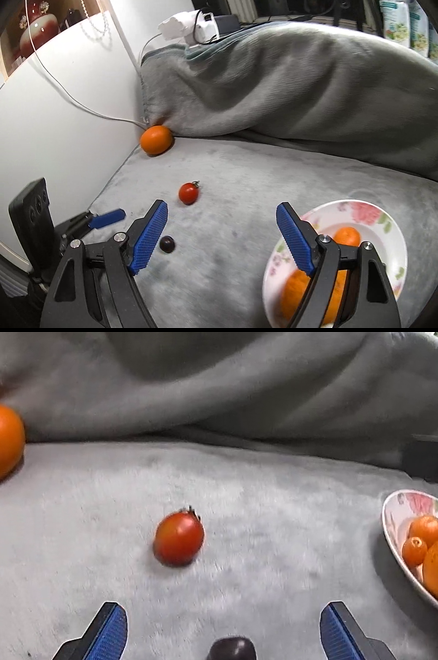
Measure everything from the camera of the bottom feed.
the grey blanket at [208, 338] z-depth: 27.7 cm
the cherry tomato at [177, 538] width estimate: 3.5 cm
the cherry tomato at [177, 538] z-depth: 21.0 cm
